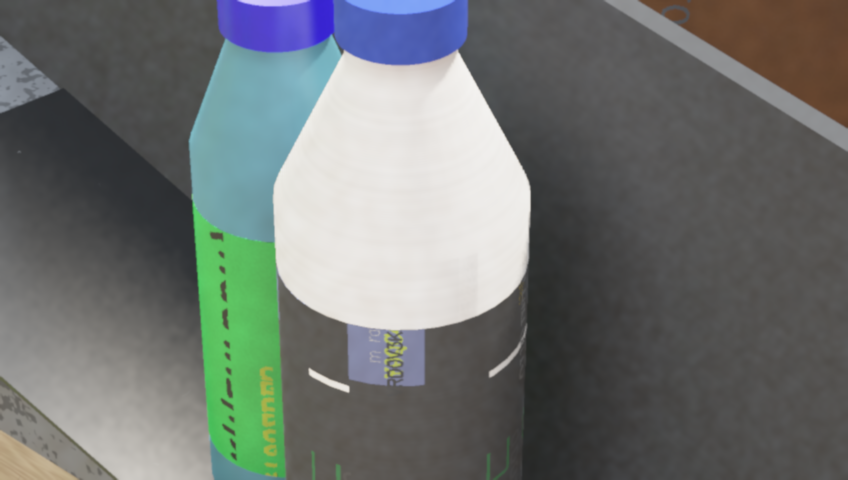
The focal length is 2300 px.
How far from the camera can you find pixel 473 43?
23.29 inches

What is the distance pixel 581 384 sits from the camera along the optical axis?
60.4cm

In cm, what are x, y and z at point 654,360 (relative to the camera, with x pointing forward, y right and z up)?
(57.2, 5.7, -3.0)

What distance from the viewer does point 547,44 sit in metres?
0.564

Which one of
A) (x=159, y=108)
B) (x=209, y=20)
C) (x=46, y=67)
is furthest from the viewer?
(x=46, y=67)

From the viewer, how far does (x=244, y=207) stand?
58.3 centimetres

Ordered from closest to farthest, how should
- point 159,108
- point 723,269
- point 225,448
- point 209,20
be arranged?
point 723,269, point 225,448, point 209,20, point 159,108

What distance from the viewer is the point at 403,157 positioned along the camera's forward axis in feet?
1.689

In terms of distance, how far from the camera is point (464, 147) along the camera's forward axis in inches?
20.46

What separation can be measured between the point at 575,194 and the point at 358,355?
7.7cm

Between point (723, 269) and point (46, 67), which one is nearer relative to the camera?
point (723, 269)

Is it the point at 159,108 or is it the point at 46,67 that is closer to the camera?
the point at 159,108

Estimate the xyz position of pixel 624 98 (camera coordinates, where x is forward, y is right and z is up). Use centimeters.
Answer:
(54.4, 4.7, 3.4)

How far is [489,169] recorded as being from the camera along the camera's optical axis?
52.5 cm

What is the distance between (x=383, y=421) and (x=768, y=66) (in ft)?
0.902

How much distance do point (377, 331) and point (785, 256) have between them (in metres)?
0.095

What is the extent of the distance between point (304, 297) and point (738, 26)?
0.273 metres

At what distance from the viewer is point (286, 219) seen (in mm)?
532

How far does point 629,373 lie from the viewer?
22.96 inches

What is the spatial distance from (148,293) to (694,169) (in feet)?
0.818

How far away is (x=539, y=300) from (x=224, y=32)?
11.1 centimetres

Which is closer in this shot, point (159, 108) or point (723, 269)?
point (723, 269)

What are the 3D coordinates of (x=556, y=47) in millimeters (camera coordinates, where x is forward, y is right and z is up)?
(561, 32, 47)
